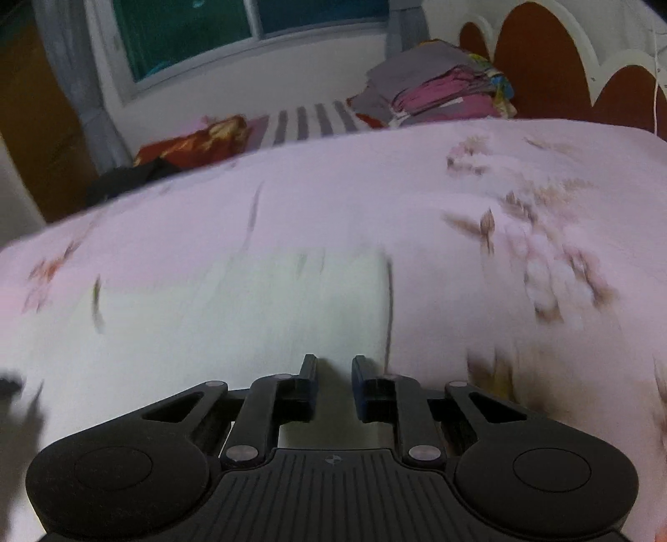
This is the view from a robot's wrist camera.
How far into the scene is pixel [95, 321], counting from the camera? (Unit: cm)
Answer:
It's about 22.7cm away.
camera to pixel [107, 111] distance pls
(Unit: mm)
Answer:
Approximately 1304mm.
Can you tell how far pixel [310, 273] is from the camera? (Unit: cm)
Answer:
Its depth is about 22.2cm.
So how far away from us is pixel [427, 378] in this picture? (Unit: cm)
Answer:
It's 16.4cm away.
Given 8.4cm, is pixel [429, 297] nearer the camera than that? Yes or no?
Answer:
no
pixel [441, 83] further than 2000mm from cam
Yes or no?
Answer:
no
